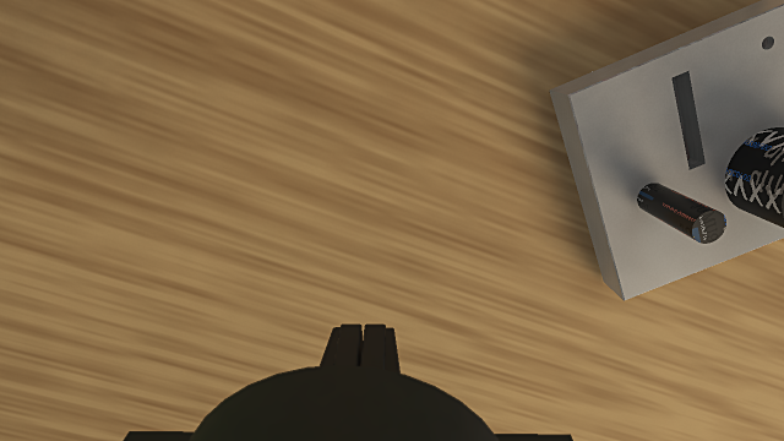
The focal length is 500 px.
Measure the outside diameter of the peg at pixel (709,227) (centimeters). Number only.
1.2
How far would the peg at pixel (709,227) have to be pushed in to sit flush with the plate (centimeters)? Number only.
3.5
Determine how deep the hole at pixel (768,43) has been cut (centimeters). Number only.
0.3
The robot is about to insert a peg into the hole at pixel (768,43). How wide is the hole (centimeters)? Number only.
0.5
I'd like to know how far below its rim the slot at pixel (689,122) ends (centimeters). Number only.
1.0
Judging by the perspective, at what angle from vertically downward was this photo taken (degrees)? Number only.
21
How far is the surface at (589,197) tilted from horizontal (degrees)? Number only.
89
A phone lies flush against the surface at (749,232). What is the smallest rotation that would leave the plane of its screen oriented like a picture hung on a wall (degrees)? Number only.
90
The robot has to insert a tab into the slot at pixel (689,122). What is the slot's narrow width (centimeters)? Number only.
0.7
